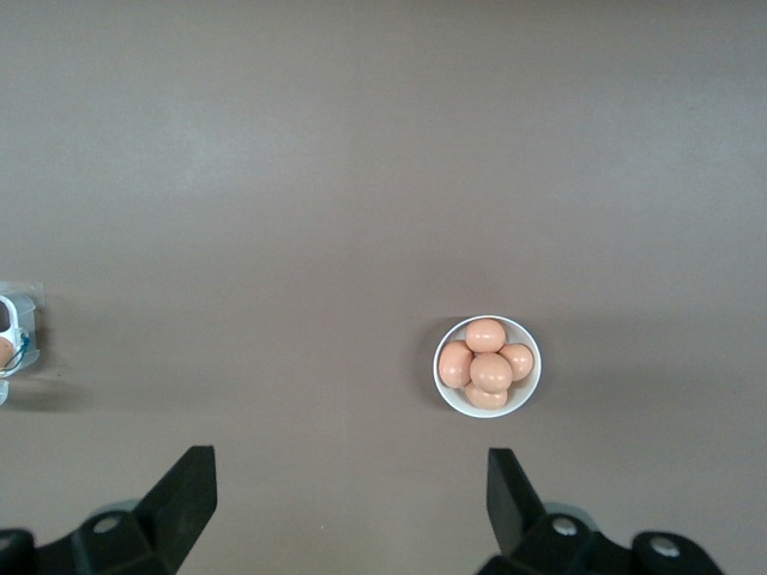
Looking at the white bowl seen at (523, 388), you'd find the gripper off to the left in this shot.
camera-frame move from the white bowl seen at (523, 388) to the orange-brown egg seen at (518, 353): 0.8 centimetres left, 4.0 centimetres up and 1.0 centimetres back
